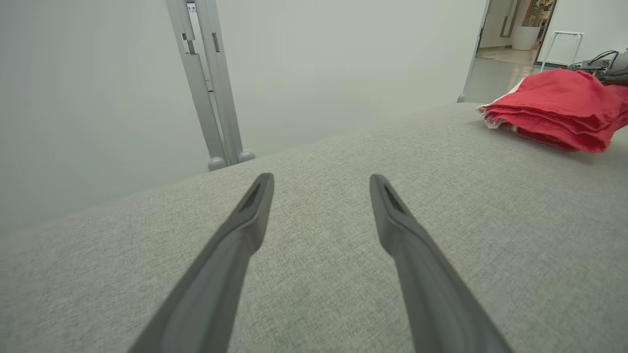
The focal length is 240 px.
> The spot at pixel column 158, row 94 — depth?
approximately 46.3 cm
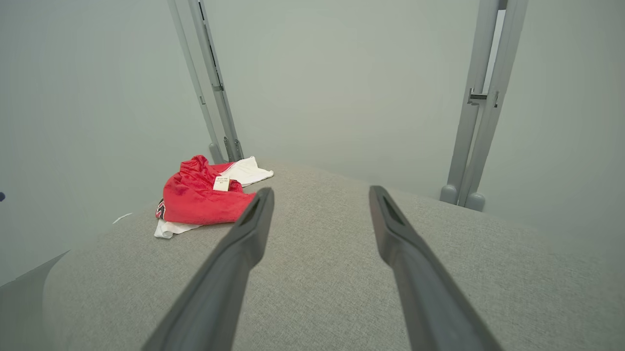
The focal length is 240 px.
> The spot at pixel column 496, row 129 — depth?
approximately 54.5 cm
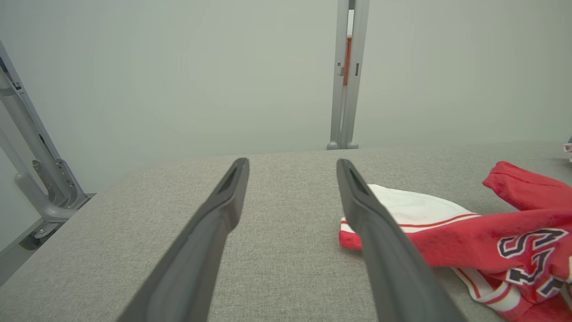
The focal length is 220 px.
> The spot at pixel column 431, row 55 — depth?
approximately 63.6 cm
